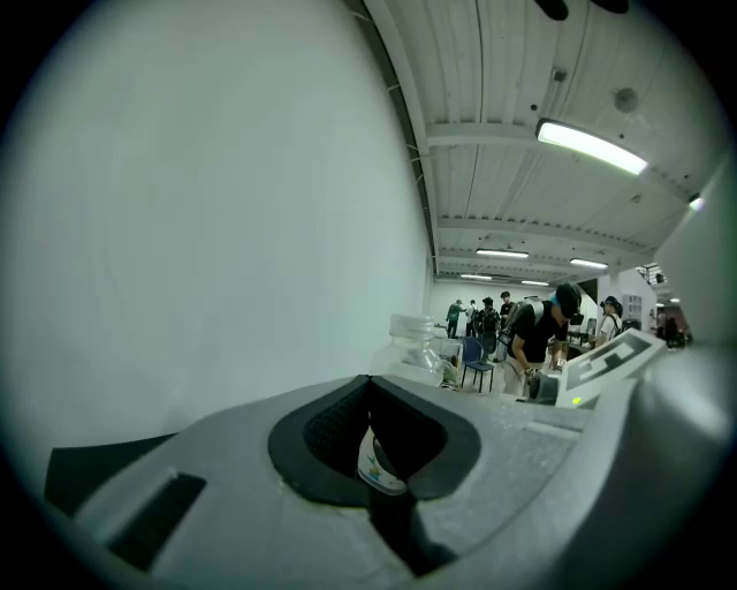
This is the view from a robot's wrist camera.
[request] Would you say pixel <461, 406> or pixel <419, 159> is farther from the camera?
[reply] pixel <419, 159>
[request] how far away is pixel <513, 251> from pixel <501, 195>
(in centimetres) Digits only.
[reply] 177
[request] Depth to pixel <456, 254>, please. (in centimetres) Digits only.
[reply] 452
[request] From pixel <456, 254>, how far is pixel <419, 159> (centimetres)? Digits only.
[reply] 358
